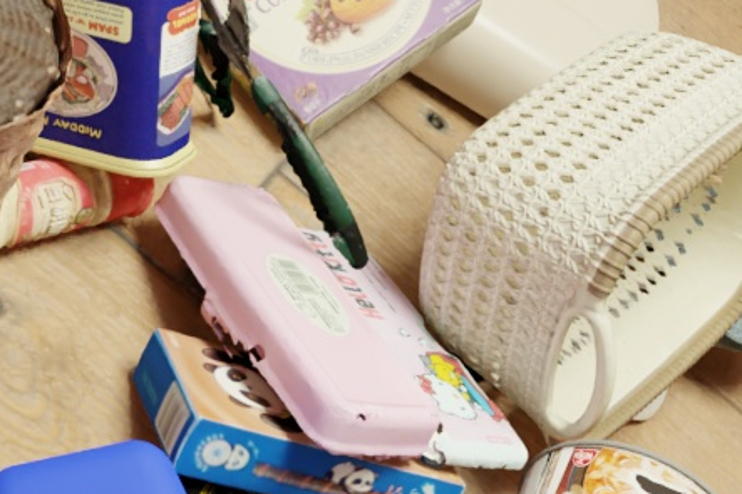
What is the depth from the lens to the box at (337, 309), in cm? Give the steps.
Opposite edges: (201, 178), (450, 466)
True span parallel to the image plane ≈ 19.6 cm
Span in the image = √((450 - 201)² + (466 - 178)²) = 381 px
Focal length ≈ 1540 px
Distance from the camera = focal length · true span / span in the image = 1540 · 19.6 / 381 = 79.2 cm
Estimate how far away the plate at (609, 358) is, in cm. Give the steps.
Opposite edges: (587, 295), (587, 435)
True span parallel to the image plane ≈ 8.7 cm
Span in the image = 435 - 295 = 140 px
Distance from the camera = focal length · true span / span in the image = 1540 · 8.7 / 140 = 95.7 cm
